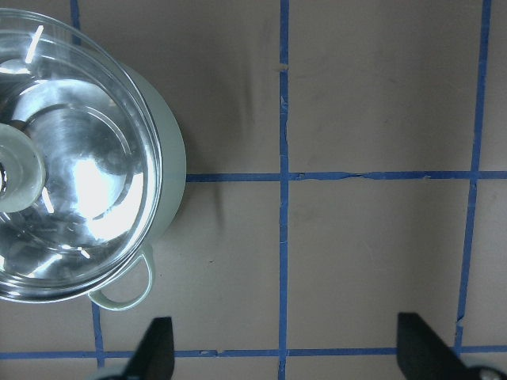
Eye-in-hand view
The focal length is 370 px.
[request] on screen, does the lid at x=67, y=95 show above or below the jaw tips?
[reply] Above
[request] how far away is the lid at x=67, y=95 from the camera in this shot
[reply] About 38 cm
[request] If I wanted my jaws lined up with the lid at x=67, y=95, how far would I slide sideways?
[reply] Left 21 cm
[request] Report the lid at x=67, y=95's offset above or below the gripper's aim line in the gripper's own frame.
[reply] Up 14 cm
